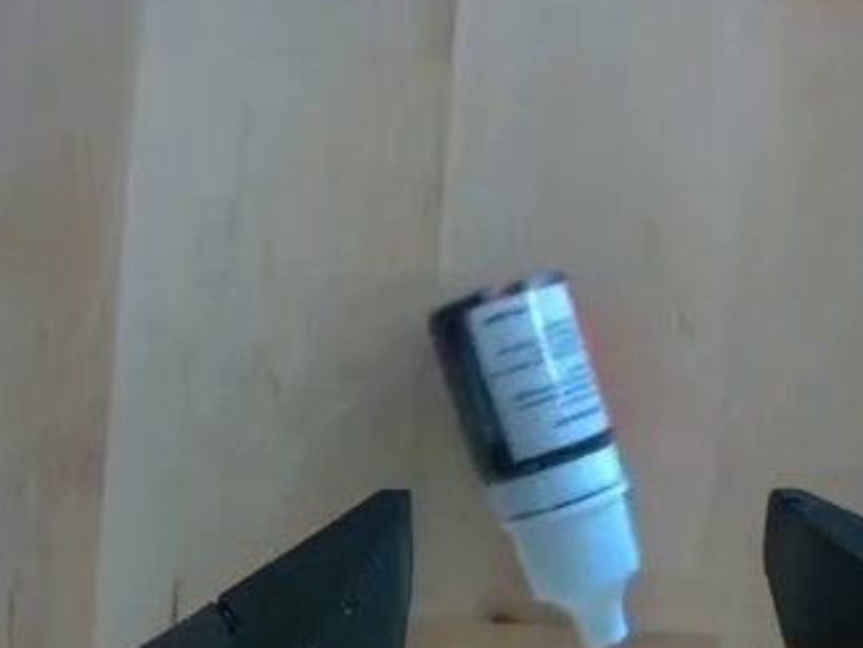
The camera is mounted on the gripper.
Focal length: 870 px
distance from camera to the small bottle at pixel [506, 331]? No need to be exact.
11 cm
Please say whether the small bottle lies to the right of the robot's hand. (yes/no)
No
